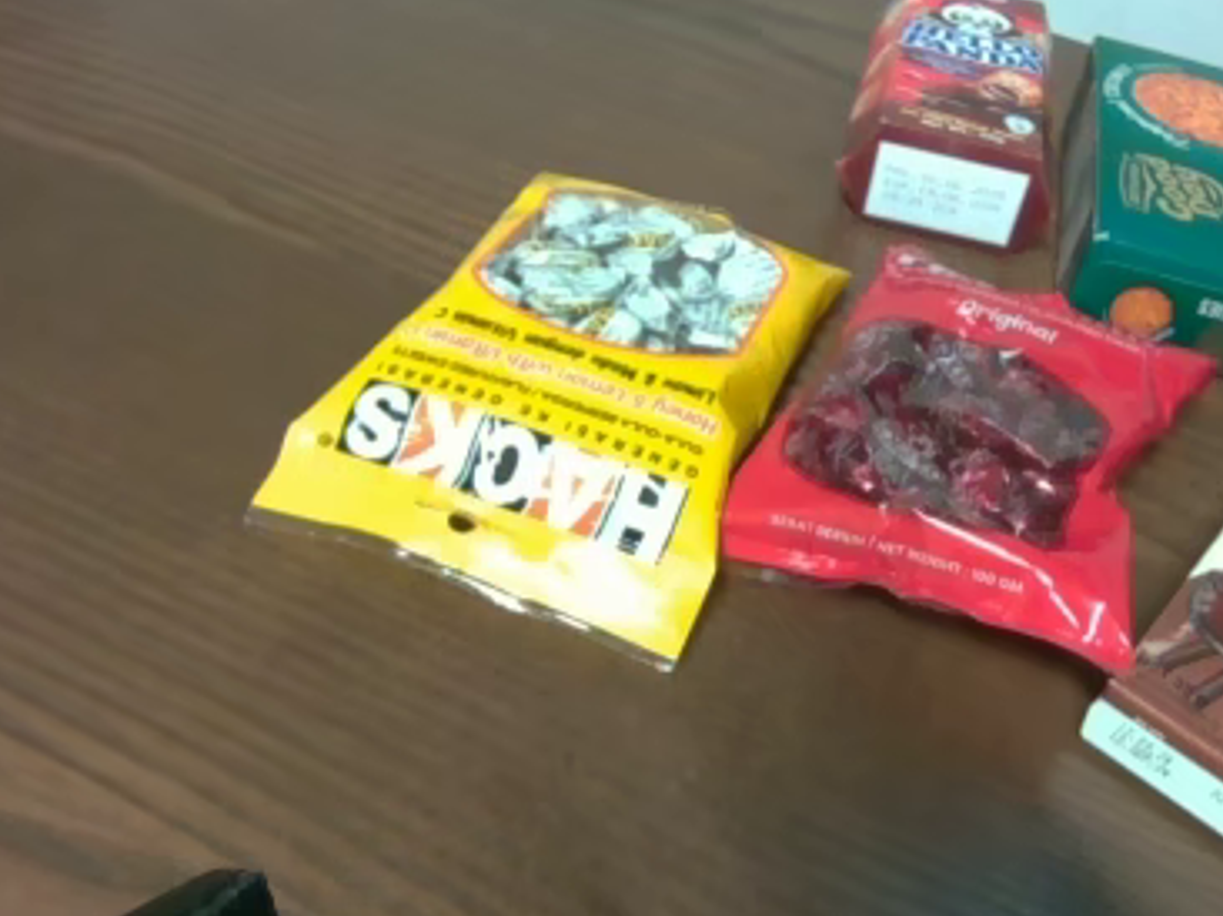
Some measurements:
**Before I pick it up, is the yellow packet @ 519,446 wider than 0.06 m? (yes/no)**
Yes.

**nearer the camera? the yellow packet @ 519,446 or the teal biscuit box**
the yellow packet

**How far does the teal biscuit box @ 1187,249 sit from the red snack packet @ 920,486? Answer in m.**
Best guess: 0.144 m.

